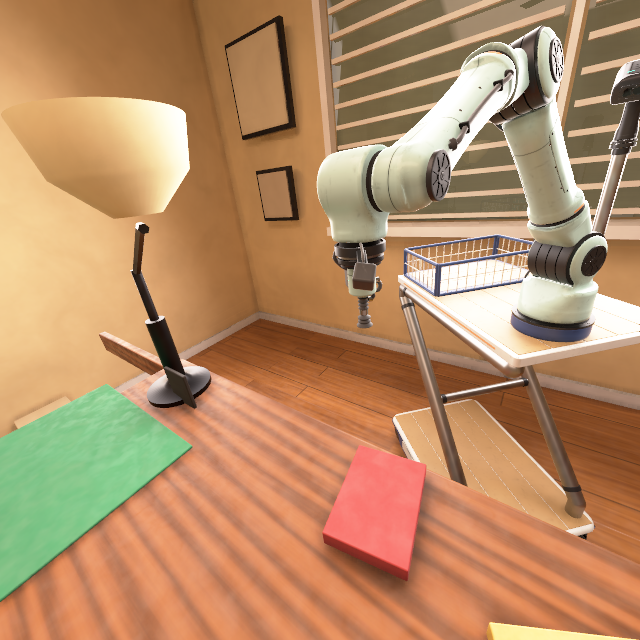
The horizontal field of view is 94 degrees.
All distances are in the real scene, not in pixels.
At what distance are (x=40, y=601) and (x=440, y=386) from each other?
80.00 inches

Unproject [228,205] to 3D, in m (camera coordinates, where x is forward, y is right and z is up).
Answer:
(2.893, -0.892, 1.117)

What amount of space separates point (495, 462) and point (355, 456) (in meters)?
1.014

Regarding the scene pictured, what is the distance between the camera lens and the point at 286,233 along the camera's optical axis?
8.975ft

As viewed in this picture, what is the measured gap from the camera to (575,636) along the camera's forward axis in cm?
40.8

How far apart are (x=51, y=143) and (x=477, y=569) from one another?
1.009 meters

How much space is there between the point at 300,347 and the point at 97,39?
8.387 feet

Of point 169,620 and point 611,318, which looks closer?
point 169,620

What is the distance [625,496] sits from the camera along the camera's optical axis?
4.240ft

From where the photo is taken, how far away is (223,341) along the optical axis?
119.54 inches

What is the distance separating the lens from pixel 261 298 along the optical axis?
10.971 ft

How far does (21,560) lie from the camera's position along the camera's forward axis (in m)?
0.603

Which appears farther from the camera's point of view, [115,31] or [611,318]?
[115,31]

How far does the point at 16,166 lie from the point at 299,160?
69.14 inches

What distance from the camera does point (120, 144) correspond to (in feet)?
1.645

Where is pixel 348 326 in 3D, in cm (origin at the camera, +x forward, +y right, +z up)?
(275.9, 26.5, -6.0)

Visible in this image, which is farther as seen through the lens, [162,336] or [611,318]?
[162,336]

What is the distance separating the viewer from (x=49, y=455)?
854mm

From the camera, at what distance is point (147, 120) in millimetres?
514

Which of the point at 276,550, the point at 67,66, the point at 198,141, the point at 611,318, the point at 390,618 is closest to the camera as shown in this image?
the point at 390,618

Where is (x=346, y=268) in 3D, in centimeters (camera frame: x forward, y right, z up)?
(40.2, 3.6, 7.0)

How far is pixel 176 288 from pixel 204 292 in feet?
0.914

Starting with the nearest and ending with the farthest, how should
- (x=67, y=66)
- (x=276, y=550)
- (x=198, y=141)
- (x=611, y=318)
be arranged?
(x=276, y=550)
(x=611, y=318)
(x=67, y=66)
(x=198, y=141)
